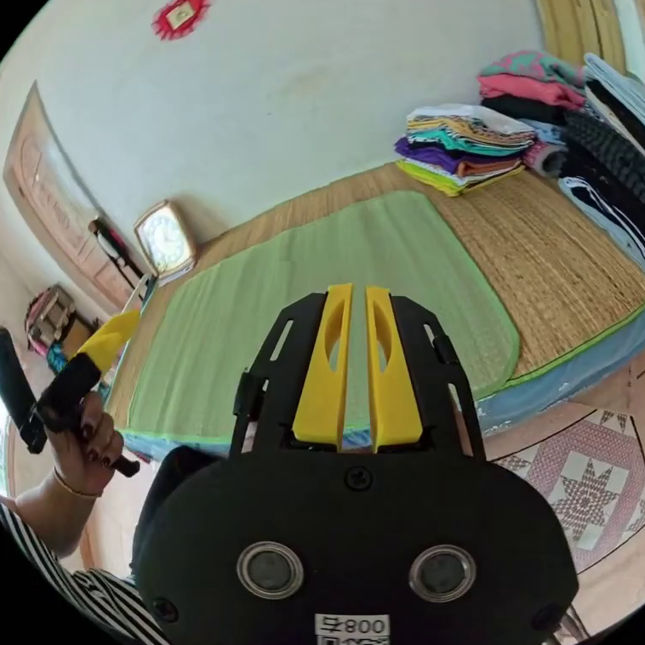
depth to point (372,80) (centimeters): 51.3
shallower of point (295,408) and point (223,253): point (295,408)
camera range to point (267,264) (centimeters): 70.9
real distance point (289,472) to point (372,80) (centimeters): 96.5
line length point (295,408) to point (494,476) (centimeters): 5.8
